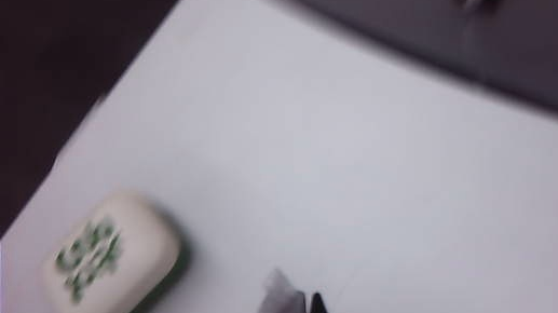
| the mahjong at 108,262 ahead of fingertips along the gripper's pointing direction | 0.21 m |
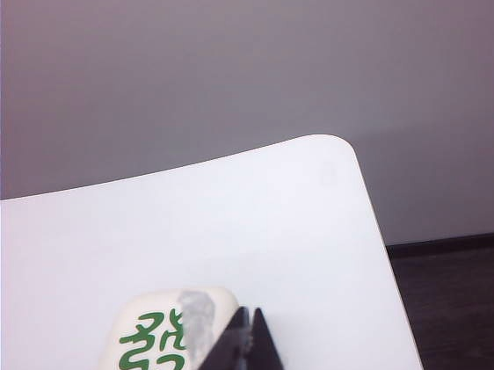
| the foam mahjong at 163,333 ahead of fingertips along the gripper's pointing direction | 0.13 m |
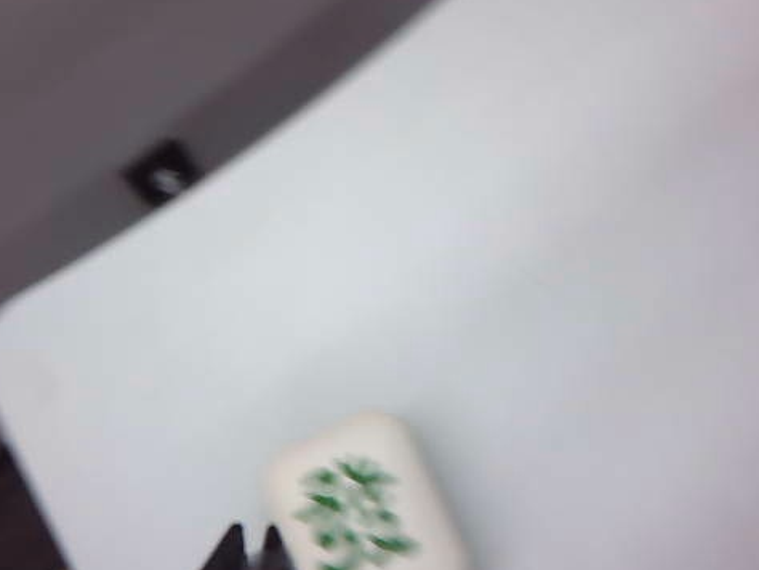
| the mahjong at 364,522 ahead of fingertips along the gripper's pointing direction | 0.19 m |
